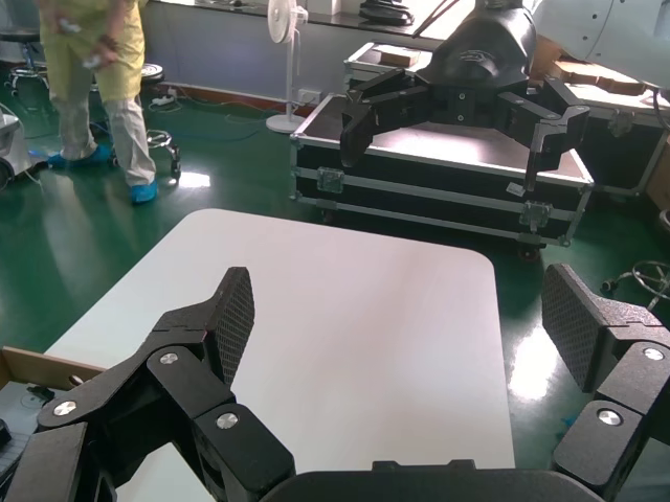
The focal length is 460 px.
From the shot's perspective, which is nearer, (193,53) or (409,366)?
(409,366)

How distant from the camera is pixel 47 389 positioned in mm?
540

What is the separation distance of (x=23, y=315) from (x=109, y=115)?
3.290ft

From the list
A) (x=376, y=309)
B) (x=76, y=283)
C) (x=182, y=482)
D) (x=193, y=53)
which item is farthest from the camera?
(x=193, y=53)

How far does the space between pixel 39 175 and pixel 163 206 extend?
0.830m

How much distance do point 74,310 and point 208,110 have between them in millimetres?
2235

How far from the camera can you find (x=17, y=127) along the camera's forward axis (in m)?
2.481

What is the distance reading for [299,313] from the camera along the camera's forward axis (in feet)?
2.088

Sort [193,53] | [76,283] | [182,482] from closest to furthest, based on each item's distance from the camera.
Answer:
1. [182,482]
2. [76,283]
3. [193,53]

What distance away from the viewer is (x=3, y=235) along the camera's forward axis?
7.066 ft

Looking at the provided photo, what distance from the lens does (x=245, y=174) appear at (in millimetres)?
2709

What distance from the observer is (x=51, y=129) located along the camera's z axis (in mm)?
3176

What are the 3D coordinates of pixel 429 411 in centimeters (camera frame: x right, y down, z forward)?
(10.6, 17.9, 49.9)

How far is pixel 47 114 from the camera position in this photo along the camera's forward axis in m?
3.391

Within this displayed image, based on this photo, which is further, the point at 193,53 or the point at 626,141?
the point at 193,53

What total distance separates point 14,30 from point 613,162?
4.282 metres

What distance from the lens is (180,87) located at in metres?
3.766

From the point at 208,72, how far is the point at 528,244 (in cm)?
280.4

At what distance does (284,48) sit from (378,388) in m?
3.356

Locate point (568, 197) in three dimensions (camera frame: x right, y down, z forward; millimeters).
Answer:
(1001, -231, 1876)

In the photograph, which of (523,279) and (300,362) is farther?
(523,279)

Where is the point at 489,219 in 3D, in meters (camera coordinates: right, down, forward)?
(0.709, -0.146, 2.042)

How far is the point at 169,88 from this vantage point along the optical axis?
3769 millimetres
